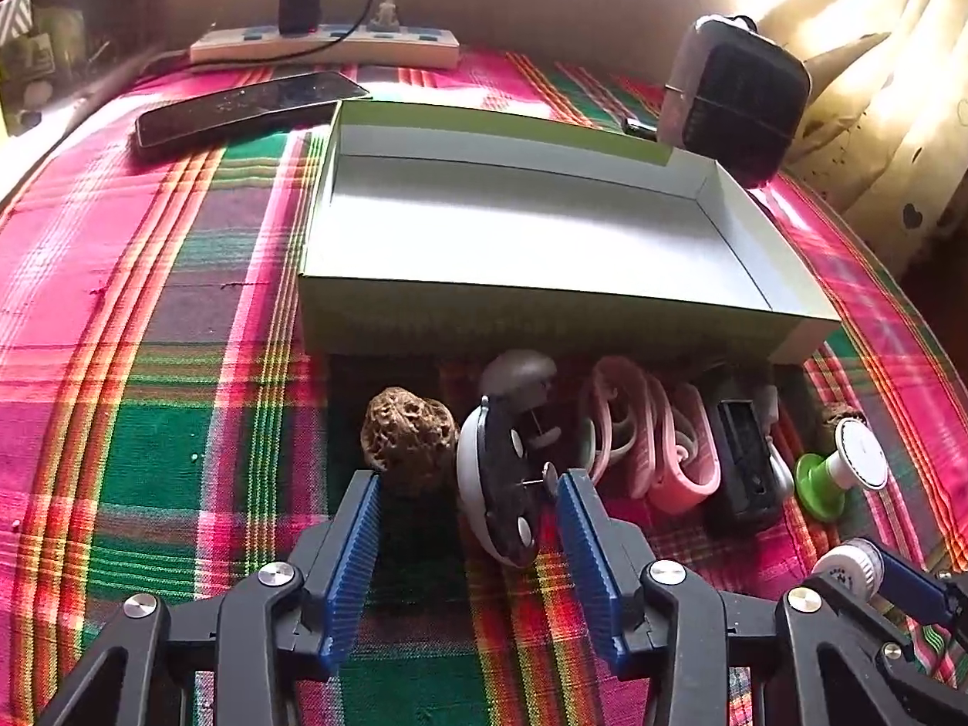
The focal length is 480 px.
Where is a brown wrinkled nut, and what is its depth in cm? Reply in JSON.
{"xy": [408, 435], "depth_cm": 12.3}
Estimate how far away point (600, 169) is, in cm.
26.7
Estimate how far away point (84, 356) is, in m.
0.137
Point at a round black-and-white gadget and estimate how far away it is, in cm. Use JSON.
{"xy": [500, 484], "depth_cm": 11.4}
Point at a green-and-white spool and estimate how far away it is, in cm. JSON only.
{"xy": [839, 464], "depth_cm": 14.3}
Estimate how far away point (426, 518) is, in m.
0.131
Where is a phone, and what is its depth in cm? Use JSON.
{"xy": [245, 106], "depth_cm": 25.5}
